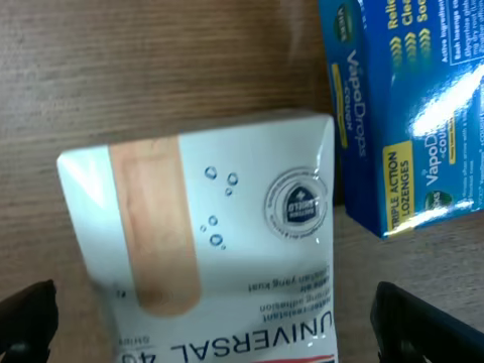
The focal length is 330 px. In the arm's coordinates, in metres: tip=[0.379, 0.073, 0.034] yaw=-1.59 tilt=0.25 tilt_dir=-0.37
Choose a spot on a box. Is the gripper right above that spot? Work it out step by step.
Box: pixel (434, 58)
Spot straight below the gripper: (212, 289)
Offset right in the image ~ 0.071 m
Offset up in the image ~ 0.069 m
Image right, in the arm's axes = (cos(yaw), sin(yaw)) = (cos(-1.59), sin(-1.59)) = (-0.019, -1.000)
Image up, in the arm's axes = (-sin(yaw), cos(yaw)) = (1.000, -0.019)
Move = offset right * image right + offset up * image up = 0.071 * (-0.019, -1.000) + 0.069 * (1.000, -0.019) = (0.068, -0.072) m
New position = tip + move = (0.379, 0.073) + (0.068, -0.072) = (0.447, 0.001) m
Length of the move = sqrt(0.068**2 + (-0.072)**2) = 0.099 m
Lined up (within 0.02 m)? 0.099 >= 0.02, so no
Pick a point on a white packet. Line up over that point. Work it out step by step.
White packet: pixel (201, 206)
Spot straight below the gripper: (212, 289)
Offset right in the image ~ -0.004 m
Offset up in the image ~ 0.027 m
Image right, in the arm's axes = (cos(yaw), sin(yaw)) = (cos(-1.59), sin(-1.59)) = (-0.019, -1.000)
Image up, in the arm's axes = (-sin(yaw), cos(yaw)) = (1.000, -0.019)
Move = offset right * image right + offset up * image up = -0.004 * (-0.019, -1.000) + 0.027 * (1.000, -0.019) = (0.027, 0.003) m
New position = tip + move = (0.379, 0.073) + (0.027, 0.003) = (0.406, 0.076) m
Length of the move = sqrt(0.027**2 + 0.003**2) = 0.027 m
Already lined up (within 0.02 m)? 0.027 >= 0.02, so no
